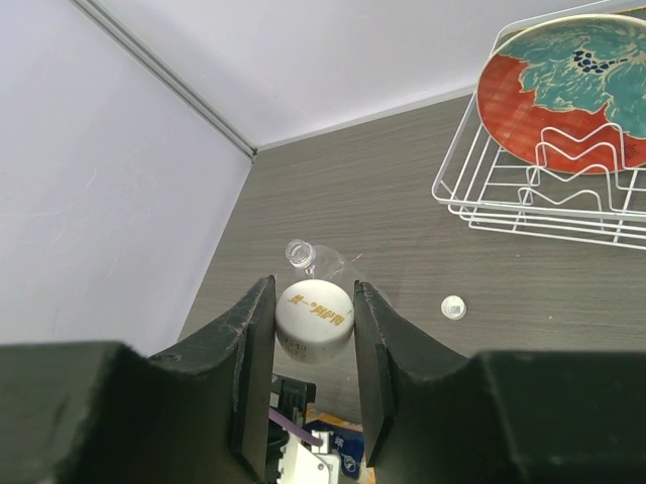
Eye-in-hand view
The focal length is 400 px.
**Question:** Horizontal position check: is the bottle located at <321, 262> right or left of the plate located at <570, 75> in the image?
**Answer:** left

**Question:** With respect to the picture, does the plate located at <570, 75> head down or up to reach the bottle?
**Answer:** down

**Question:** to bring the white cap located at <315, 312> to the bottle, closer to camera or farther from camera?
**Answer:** farther

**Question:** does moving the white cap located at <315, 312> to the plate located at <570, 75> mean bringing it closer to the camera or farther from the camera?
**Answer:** farther

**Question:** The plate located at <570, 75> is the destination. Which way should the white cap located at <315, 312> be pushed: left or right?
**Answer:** right

